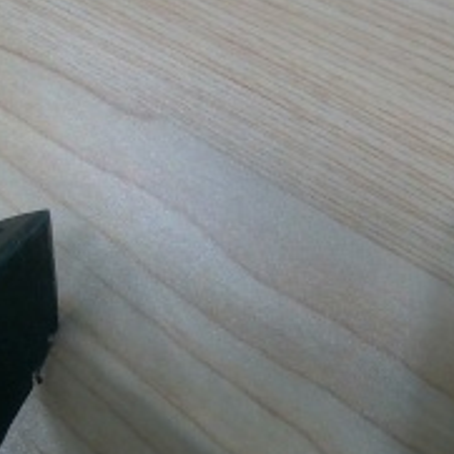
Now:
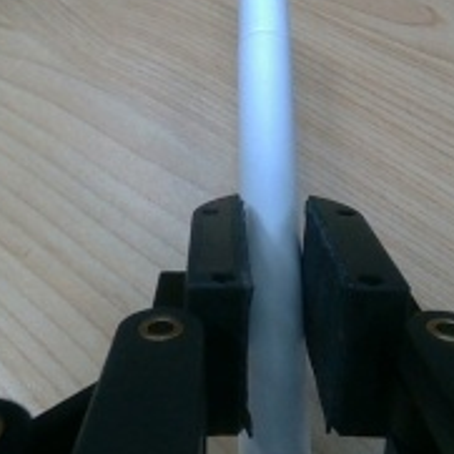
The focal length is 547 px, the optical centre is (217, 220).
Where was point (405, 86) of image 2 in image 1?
out of view
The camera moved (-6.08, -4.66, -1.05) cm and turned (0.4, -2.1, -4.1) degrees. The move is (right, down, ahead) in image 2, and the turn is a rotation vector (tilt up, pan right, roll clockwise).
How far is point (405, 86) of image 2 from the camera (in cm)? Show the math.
Same point in image 1: out of view, so can't triangulate
Estimated depth ~ 16.9 cm
